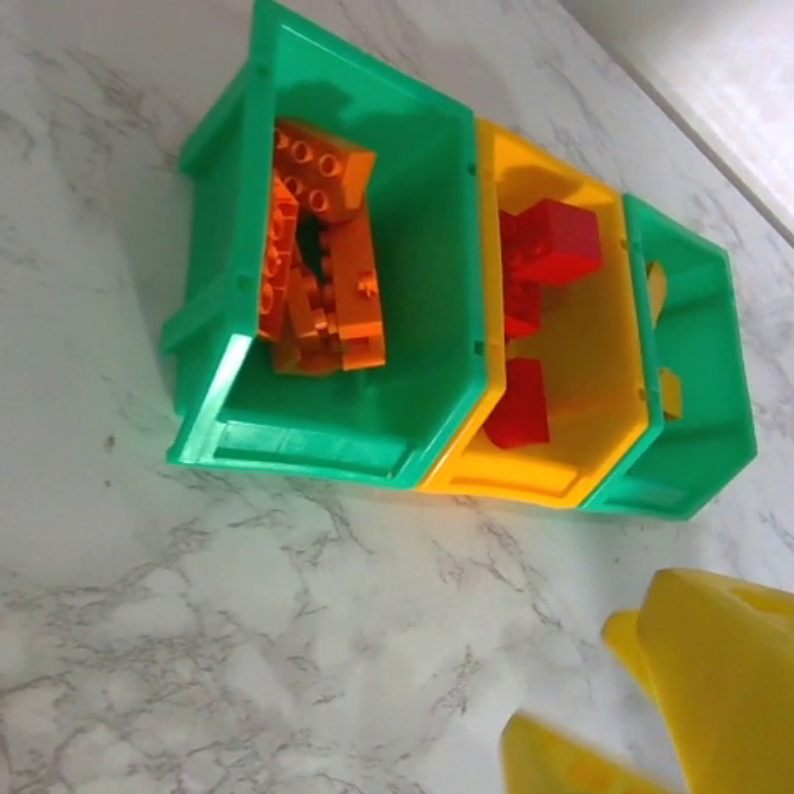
If you cut the photo in half but wanted to keep the green bin @ [685, 459], which half would you throw away, right or left? Answer in JSON. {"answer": "left"}
If the two vertical halves of the frame changed places, would the green bin @ [685, 459] be found to the right of the centre line? Answer in JSON. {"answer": "no"}
